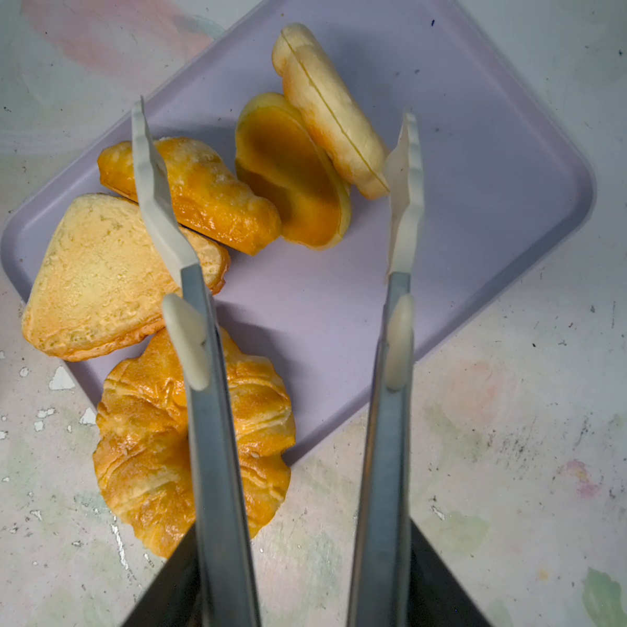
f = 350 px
### From the camera's view, to catch the darker orange bun located at [291, 173] before it topples sideways into the triangular toast, put the support on its right or left side?
left

### For a person standing where the camera is and facing the same way, which hand, left or right, is nearer to the triangular toast?
left

### Would the darker orange bun located at [291, 173] have a smaller row number than the triangular toast in an image array where row 0 is the top?
yes

